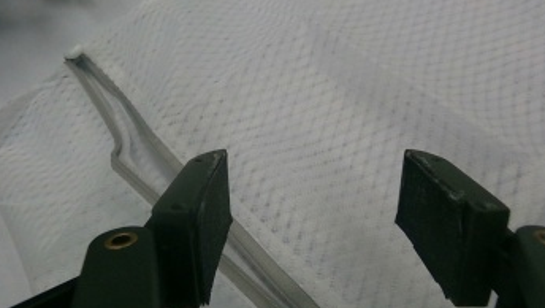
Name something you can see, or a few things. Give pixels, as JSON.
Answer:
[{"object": "mesh", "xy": [403, 94]}]

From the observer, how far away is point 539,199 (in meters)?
0.134

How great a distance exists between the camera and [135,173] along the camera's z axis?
7.79 inches

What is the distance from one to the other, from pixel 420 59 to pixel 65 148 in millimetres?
220

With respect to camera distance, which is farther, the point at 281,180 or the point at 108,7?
the point at 108,7

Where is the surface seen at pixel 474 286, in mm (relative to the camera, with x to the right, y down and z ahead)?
(44, 29, 71)

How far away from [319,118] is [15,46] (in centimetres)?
27.6

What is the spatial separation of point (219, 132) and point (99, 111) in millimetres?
93

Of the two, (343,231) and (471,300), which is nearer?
(471,300)

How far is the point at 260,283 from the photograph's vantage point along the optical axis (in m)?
0.149

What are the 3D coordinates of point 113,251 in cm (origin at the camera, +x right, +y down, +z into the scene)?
(-3.0, 1.8, 6.6)

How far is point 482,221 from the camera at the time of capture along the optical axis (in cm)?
6.7

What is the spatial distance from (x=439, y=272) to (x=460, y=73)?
13.1 cm

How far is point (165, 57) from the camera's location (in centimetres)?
23.6

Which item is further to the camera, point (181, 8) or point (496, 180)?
point (181, 8)

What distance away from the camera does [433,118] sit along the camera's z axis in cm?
16.5

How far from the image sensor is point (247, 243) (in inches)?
6.25

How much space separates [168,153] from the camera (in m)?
0.197
